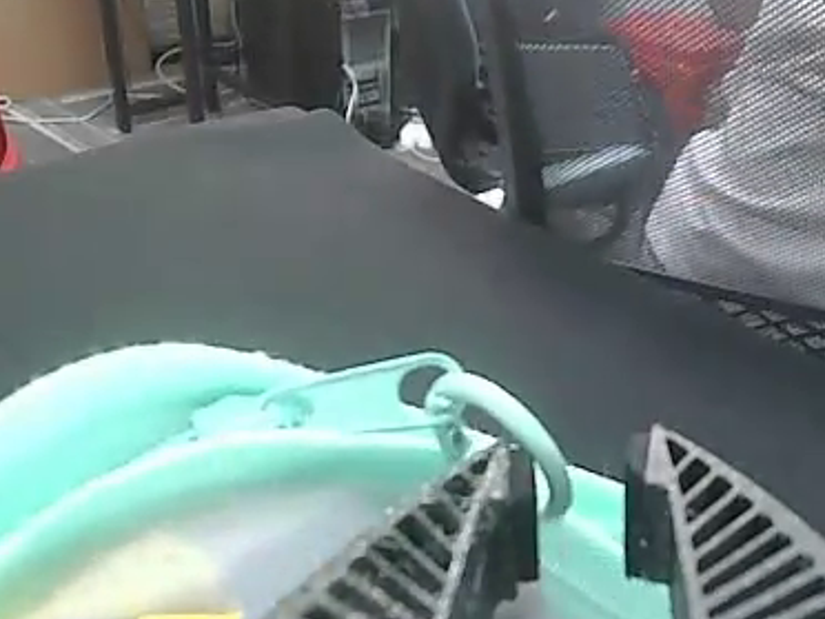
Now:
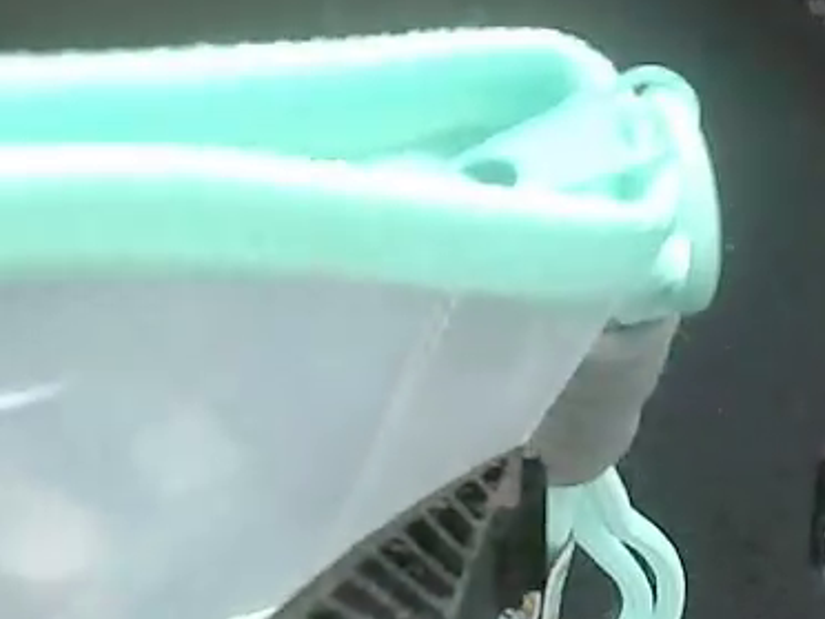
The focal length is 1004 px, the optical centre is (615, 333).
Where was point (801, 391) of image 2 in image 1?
out of view
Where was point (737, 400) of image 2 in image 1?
out of view
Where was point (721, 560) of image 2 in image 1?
out of view
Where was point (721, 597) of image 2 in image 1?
out of view
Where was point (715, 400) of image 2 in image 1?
out of view
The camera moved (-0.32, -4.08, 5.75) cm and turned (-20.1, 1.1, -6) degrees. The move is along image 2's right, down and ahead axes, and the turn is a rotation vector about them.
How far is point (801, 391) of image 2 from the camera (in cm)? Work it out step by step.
In image 1: out of view, so can't triangulate
Depth ~ 35.3 cm
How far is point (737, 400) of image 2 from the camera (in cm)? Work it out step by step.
In image 1: out of view, so can't triangulate
Depth ~ 34.4 cm
